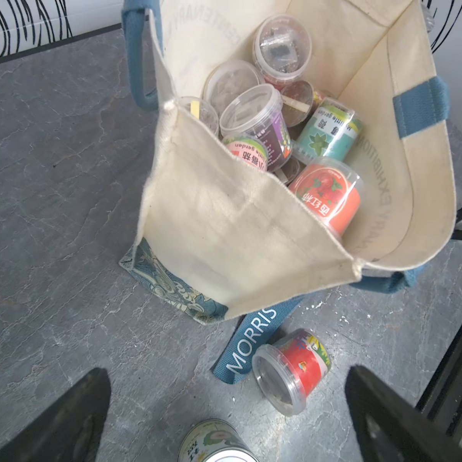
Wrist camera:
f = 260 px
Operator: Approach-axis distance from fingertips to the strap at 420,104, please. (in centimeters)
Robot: 18.7 centimeters
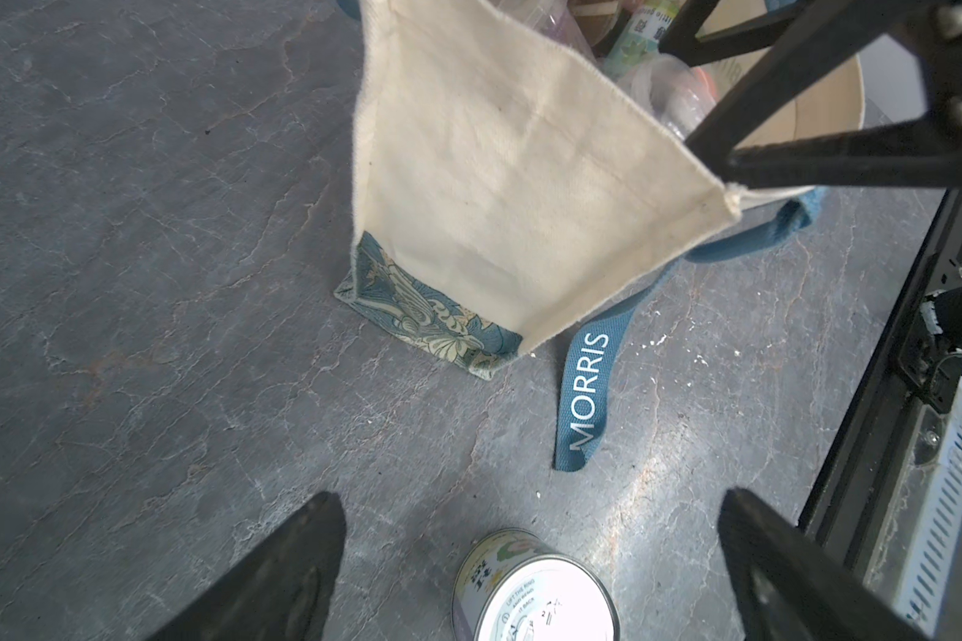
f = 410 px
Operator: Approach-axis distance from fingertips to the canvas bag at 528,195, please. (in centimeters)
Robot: 8.6 centimeters
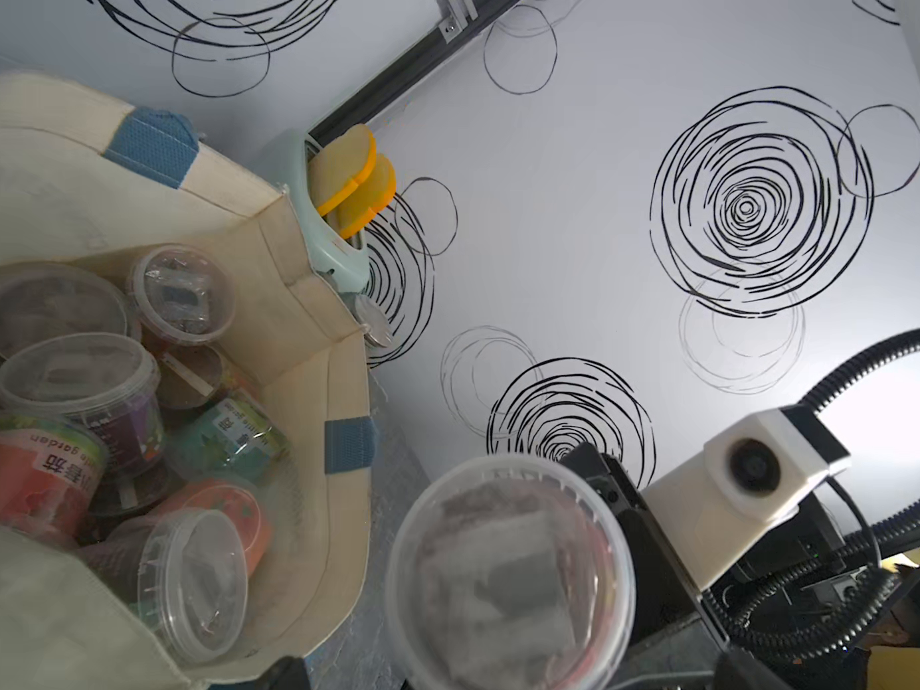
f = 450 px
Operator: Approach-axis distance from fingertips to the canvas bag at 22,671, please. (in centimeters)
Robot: 2.7 centimeters
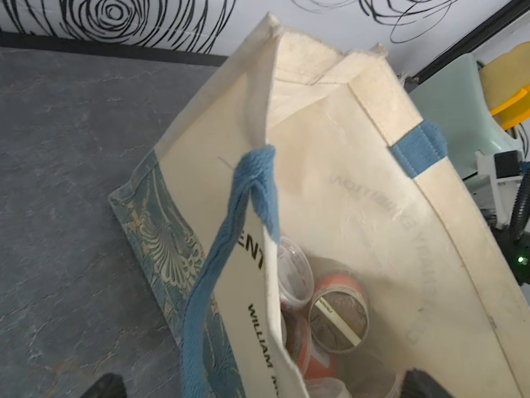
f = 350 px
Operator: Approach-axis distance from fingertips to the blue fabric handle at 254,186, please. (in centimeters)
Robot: 6.3 centimeters
